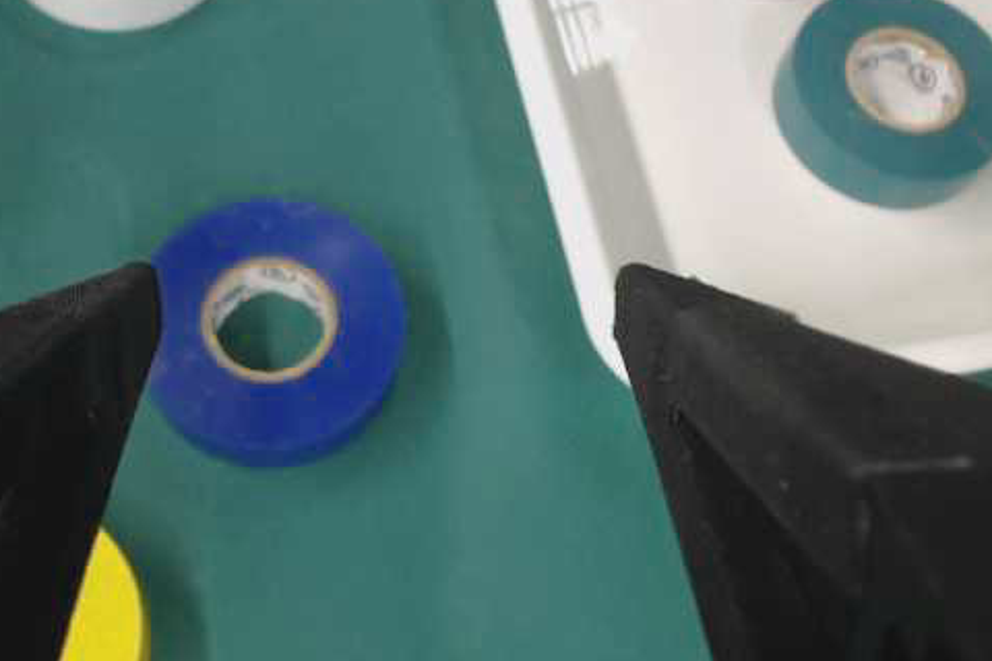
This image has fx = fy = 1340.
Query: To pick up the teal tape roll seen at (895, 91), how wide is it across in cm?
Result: Edge to edge, the teal tape roll seen at (895, 91) spans 6.8 cm.
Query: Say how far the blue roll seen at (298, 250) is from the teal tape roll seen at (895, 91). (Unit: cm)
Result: The teal tape roll seen at (895, 91) lies at a distance from the blue roll seen at (298, 250) of about 19.6 cm.
